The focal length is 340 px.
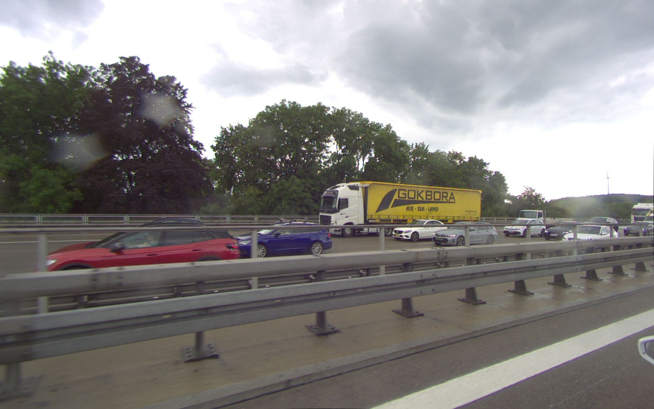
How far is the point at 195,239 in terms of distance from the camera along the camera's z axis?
8.59 m

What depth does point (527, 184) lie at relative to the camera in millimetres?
78448

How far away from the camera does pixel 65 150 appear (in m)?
34.4

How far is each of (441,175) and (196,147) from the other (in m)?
36.3

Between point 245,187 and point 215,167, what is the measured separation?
84.4ft

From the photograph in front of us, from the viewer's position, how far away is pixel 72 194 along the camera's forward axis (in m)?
29.0

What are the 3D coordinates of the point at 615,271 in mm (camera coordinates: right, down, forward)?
(6395, 1379, 7507)

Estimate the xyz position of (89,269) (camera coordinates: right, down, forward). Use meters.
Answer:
(-5.28, 1.31, 7.37)

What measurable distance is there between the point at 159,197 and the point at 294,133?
1658 centimetres

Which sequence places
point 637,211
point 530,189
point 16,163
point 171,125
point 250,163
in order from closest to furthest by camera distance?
point 16,163 → point 171,125 → point 250,163 → point 637,211 → point 530,189

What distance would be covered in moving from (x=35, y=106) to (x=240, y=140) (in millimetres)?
24213

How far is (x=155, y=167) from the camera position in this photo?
32.7 m

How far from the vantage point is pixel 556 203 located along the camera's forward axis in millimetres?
71574

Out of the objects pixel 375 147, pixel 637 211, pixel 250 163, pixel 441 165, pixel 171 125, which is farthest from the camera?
pixel 637 211

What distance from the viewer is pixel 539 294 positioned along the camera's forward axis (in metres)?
5.38

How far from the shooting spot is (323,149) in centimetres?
4441

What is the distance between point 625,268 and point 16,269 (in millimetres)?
16648

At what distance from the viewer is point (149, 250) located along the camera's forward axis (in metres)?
7.93

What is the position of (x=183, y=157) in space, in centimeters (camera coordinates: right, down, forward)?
(-1553, -506, 3556)

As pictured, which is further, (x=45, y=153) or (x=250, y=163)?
(x=250, y=163)

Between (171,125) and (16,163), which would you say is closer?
(16,163)

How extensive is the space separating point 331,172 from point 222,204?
14.1 metres

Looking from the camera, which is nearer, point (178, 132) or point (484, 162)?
point (178, 132)
